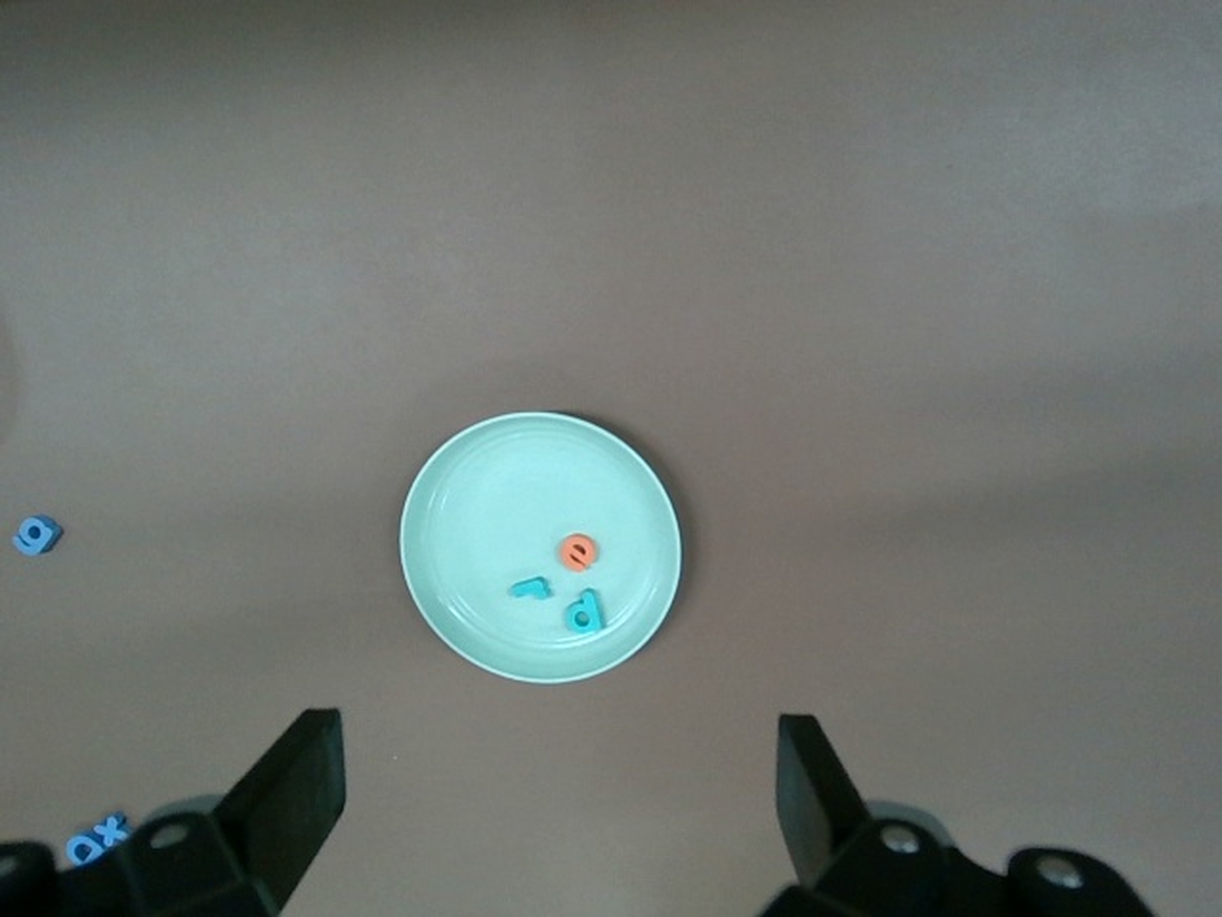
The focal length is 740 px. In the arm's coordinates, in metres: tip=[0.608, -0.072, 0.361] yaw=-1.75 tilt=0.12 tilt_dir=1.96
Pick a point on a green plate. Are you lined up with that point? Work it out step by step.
Green plate: pixel (524, 482)
Where the gripper would land: (648, 453)
Gap right in the image ≈ -0.089 m
Gap up in the image ≈ -0.021 m
Image right, in the arm's axes = (cos(yaw), sin(yaw)) = (cos(-1.75), sin(-1.75)) = (-0.178, -0.984)
Image up, in the arm's axes = (-sin(yaw), cos(yaw)) = (0.984, -0.178)
Move = gap right × image right + gap up × image up = -0.089 × (-0.178, -0.984) + (-0.021) × (0.984, -0.178) = (-0.005, 0.091) m
New position = tip + move = (0.608, -0.072) + (-0.005, 0.091) = (0.603, 0.019) m
Distance to move = √((-0.005)² + 0.091²) = 0.091 m
Lined up (within 0.02 m)? 0.091 ≥ 0.02, so no
